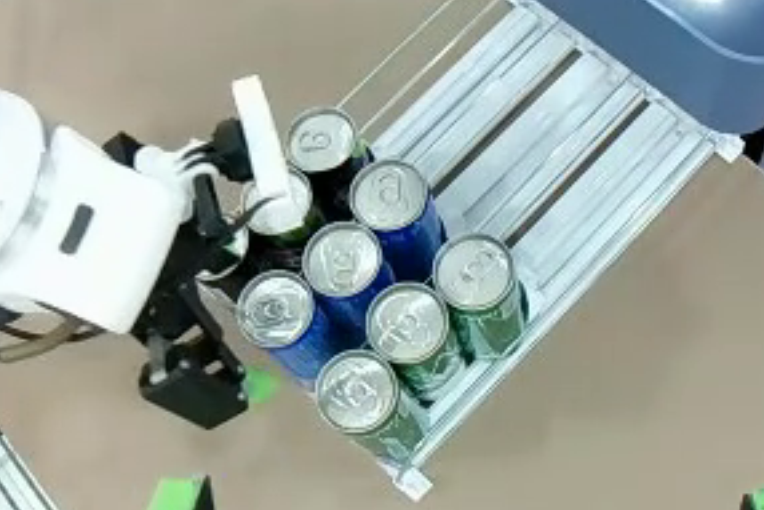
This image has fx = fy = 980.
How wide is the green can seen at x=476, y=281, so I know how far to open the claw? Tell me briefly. 46 millimetres wide.
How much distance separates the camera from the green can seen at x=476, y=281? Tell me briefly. It's 601 millimetres away.
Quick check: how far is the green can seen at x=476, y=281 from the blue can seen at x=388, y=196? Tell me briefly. approx 83 millimetres
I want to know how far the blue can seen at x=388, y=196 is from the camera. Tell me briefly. Roughly 629 millimetres.
